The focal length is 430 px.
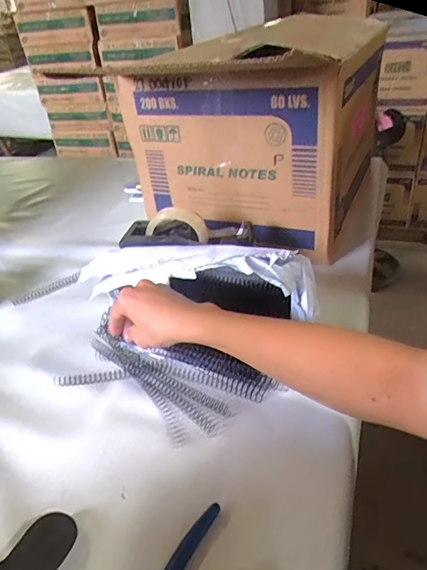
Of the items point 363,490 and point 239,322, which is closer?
point 239,322

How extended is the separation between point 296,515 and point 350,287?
0.354 metres

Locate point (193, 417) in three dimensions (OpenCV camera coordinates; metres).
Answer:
(-0.022, 0.143, 0.468)

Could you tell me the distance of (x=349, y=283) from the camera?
2.115 ft

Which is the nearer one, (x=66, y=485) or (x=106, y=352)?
(x=66, y=485)

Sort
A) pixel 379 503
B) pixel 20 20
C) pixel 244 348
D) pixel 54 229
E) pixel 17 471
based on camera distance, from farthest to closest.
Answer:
pixel 20 20 > pixel 379 503 > pixel 54 229 > pixel 17 471 > pixel 244 348

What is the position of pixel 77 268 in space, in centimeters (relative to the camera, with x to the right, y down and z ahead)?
(-23.7, -2.9, 75.3)

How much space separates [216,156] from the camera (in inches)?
26.22

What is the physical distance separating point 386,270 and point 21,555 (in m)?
1.969

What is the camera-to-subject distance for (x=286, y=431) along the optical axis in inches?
17.54

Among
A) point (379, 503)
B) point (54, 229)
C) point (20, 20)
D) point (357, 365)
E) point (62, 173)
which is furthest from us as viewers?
point (20, 20)

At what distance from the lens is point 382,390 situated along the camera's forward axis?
0.348 m

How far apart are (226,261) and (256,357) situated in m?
0.116

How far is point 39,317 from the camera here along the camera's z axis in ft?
2.131

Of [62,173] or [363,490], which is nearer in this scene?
[363,490]

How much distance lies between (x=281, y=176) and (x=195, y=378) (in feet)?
1.030

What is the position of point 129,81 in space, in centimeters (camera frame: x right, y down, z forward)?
(-12.4, -30.0, 63.8)

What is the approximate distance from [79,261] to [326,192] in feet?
1.428

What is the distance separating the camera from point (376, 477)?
117.4cm

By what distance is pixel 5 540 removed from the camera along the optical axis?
1.271ft

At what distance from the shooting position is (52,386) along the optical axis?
528 mm

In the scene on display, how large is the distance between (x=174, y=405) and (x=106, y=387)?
94 millimetres

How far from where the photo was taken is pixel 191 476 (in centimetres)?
41.5
